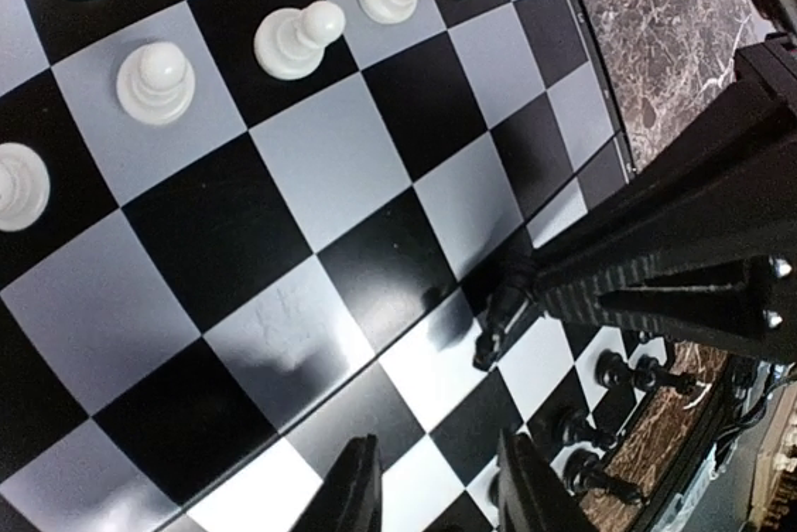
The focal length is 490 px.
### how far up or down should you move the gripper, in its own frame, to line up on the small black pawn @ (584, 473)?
85 millimeters down

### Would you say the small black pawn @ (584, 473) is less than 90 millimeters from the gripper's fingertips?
No

